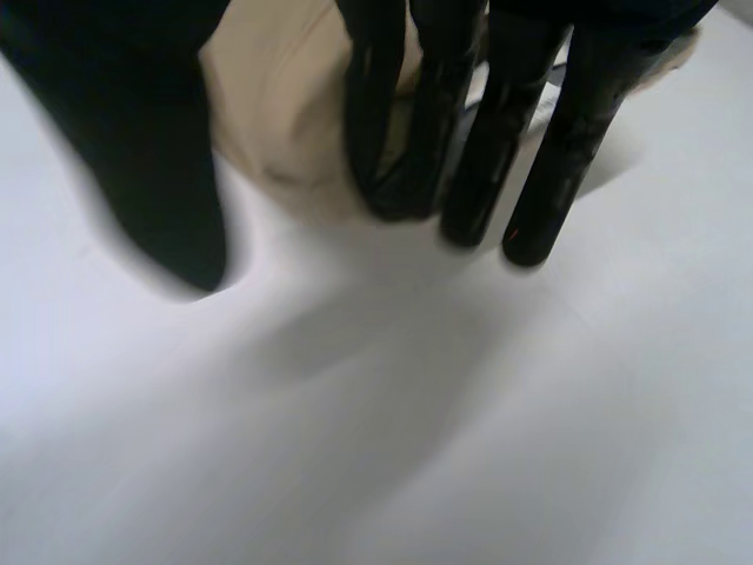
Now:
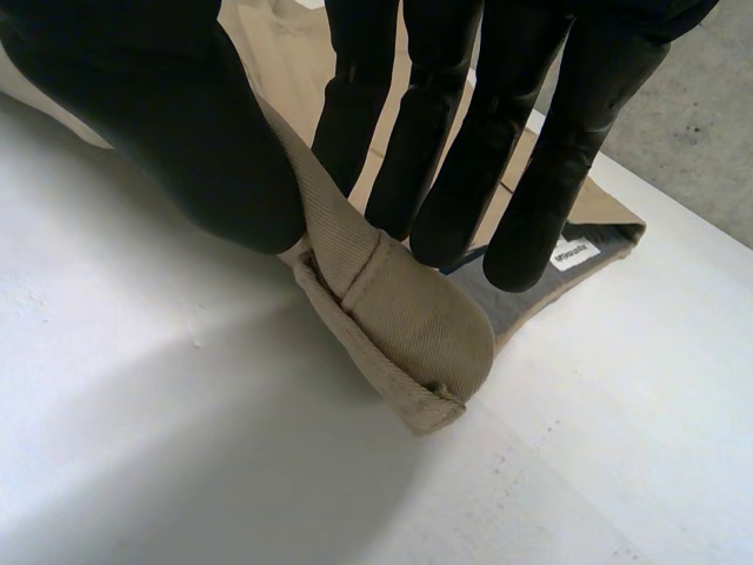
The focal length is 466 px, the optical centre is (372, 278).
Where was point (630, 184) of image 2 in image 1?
[734, 40]
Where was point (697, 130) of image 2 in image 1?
out of view
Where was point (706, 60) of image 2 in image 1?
out of view
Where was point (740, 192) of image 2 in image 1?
out of view
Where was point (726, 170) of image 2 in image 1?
out of view
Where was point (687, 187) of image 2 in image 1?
out of view
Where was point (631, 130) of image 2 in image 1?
out of view
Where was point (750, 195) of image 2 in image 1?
out of view
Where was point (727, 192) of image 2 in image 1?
out of view
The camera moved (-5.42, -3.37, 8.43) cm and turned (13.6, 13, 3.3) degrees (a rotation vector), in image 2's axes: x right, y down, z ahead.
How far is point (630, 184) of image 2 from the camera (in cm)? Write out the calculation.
Same point in image 1: (734, 40)
Lens distortion: small
With the camera's turn undone = (734, 40) rotated by (-13.6, -13, -3.3) degrees = (559, 173)
Disparity in x = 559 - 630 = -71 px
Pixels from centre = 559 - 372 = 187 px
Depth = (focal length × move right - pixels from centre × move ahead) / disparity = (466 × (-5.42) - 187 × 8.43) / (-71) = (-2525.72 - 1576.41) / (-71) = -4102.13 / (-71) = 57.8 cm
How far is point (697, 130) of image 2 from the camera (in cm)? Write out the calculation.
Same point in image 1: out of view, so can't triangulate
Depth by eye ≈ 55.0 cm
